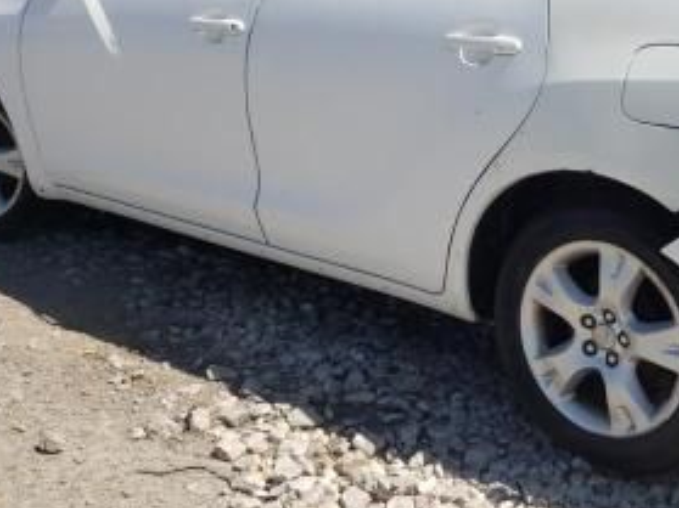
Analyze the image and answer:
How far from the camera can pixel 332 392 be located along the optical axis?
4094mm

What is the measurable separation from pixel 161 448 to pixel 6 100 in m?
1.81

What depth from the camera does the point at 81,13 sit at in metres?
4.65

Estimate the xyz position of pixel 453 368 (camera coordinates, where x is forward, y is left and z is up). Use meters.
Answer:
(4.24, -0.37, -0.37)

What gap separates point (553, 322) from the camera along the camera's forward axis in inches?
141

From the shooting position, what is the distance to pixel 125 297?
15.8 ft

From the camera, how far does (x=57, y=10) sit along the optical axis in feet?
15.6

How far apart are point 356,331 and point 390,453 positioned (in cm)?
80

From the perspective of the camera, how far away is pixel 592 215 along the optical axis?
10.8 feet

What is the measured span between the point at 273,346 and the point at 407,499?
3.37 ft

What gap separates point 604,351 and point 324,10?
4.30ft

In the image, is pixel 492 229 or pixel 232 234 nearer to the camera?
pixel 492 229

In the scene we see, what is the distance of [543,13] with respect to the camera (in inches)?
131

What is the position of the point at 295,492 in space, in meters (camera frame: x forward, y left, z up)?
(3.57, 0.11, -0.63)

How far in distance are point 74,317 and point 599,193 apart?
6.95 feet

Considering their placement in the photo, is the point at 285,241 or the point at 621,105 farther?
the point at 285,241

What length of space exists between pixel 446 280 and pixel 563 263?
41 centimetres

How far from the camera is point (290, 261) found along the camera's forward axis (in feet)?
13.8

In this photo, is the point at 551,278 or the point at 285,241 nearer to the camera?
the point at 551,278

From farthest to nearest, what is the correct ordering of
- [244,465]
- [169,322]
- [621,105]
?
[169,322] > [244,465] > [621,105]

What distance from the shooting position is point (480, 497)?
3511 mm

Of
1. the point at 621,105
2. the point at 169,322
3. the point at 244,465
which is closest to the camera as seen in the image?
the point at 621,105

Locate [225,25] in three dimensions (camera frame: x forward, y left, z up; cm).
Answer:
(410, 36, 72)
